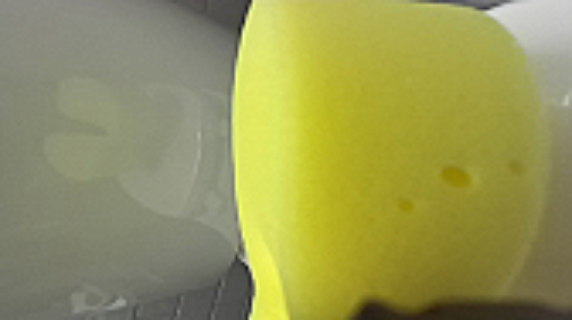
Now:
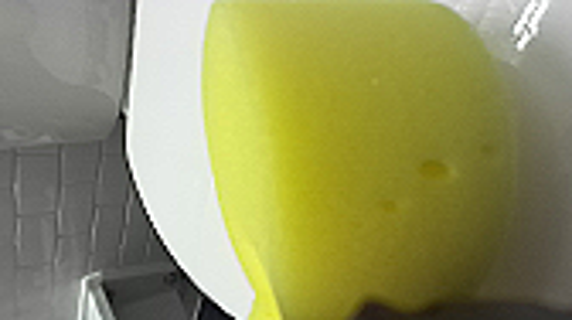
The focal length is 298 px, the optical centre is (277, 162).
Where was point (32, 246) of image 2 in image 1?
out of view
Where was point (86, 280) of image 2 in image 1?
out of view
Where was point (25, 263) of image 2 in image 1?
out of view
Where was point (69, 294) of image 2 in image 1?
out of view
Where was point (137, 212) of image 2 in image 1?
out of view
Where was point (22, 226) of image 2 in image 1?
out of view
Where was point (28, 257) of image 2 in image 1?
out of view
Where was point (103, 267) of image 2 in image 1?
out of view
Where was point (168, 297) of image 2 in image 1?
out of view
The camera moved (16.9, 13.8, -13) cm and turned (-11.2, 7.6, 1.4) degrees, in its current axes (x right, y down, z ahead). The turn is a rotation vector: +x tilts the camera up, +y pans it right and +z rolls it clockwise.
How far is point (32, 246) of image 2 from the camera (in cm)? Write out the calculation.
In image 1: out of view, so can't triangulate
Depth by eye ≈ 72.0 cm
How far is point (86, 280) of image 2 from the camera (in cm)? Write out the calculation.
In image 1: out of view, so can't triangulate
Depth by eye ≈ 86.5 cm
